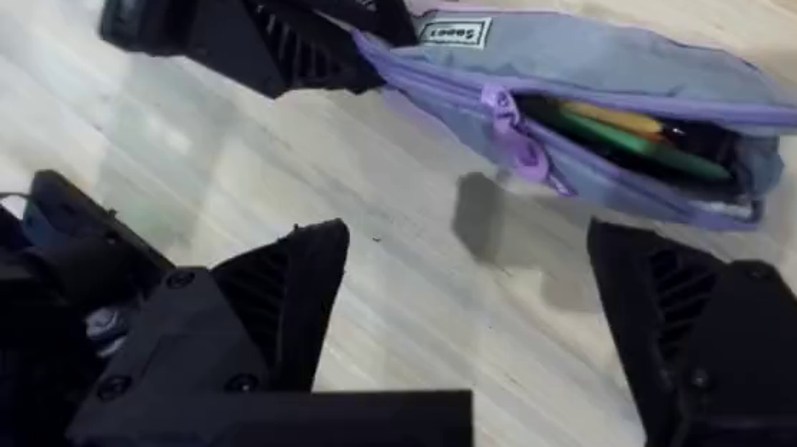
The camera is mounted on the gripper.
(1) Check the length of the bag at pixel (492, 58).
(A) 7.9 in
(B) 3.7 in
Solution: A
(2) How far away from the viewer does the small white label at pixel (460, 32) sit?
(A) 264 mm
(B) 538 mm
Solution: A
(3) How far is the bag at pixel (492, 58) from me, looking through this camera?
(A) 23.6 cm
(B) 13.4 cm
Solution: A
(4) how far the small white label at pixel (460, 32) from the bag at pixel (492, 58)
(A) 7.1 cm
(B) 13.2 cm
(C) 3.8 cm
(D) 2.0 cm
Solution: C
